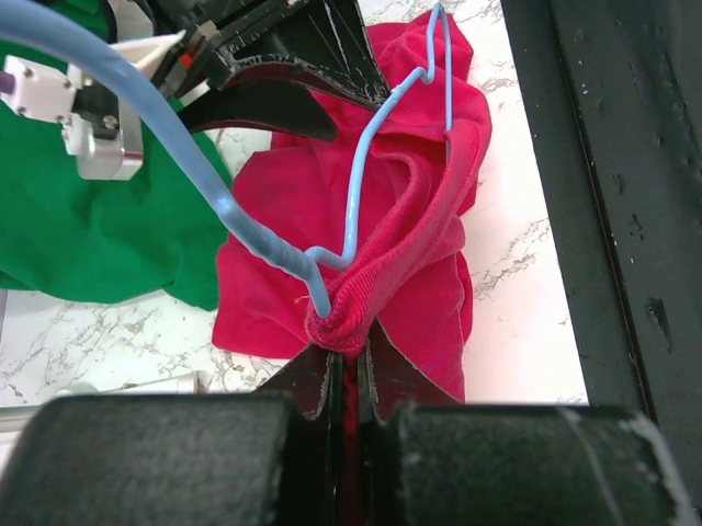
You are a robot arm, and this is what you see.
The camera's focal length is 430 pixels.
Q1. Looking at this photo, what's the depth of pixel [45, 331]?
A1. about 21.5 inches

Q2. Looking at this photo, what's the depth of pixel [102, 132]?
A2. about 7.4 inches

Q3. Looking at this photo, what's the depth of pixel [677, 507]?
A3. about 1.1 inches

Q4. Looking at this photo, what's the depth of pixel [60, 93]?
A4. about 6.9 inches

Q5. Looking at this photo, what's the depth of pixel [119, 126]?
A5. about 7.6 inches

Q6. Looking at this photo, what's the depth of pixel [132, 264]?
A6. about 18.1 inches

